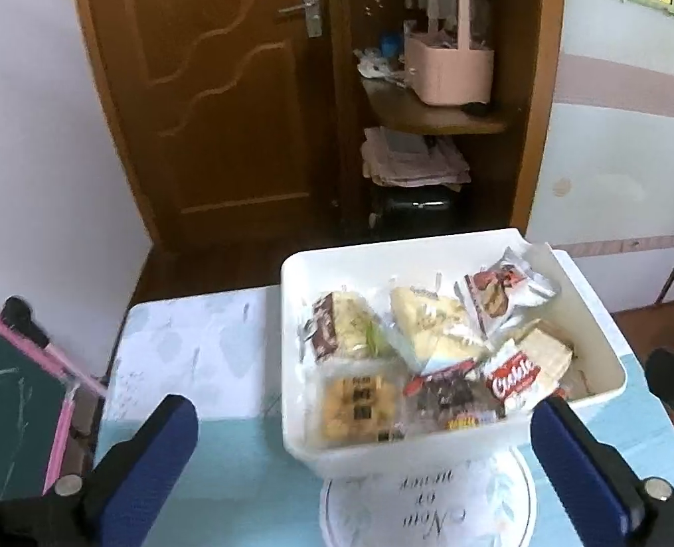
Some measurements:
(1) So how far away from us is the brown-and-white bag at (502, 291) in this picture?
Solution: 435 mm.
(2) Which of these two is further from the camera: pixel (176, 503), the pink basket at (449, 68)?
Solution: The pink basket at (449, 68).
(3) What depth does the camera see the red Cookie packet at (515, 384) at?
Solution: 346 mm.
